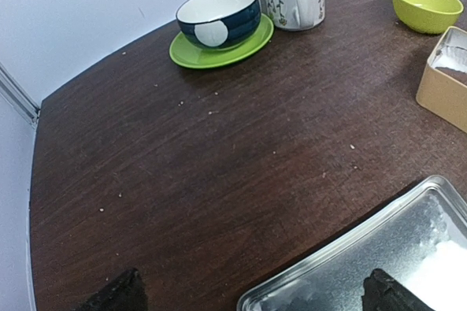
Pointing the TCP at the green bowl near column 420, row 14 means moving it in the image up.
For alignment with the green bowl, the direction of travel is right.
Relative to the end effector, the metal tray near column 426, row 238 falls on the right.
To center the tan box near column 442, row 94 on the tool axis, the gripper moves 18.0 centimeters to the right and 5.0 centimeters up.
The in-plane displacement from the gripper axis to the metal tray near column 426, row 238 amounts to 13.2 centimeters to the right and 4.4 centimeters down.
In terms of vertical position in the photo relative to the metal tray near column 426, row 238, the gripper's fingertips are further down.
